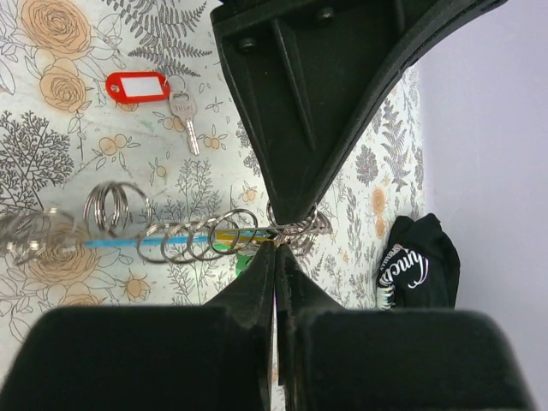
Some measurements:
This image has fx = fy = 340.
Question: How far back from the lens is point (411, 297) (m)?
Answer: 0.459 m

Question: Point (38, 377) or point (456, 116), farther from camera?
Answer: point (456, 116)

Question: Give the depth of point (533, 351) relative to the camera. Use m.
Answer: 0.549 m

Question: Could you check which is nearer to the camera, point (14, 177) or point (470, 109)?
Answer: point (14, 177)

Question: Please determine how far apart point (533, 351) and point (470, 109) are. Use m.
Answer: 0.423 m

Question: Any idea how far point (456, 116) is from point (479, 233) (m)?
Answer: 0.216 m

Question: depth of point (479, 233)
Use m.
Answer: 0.594 m

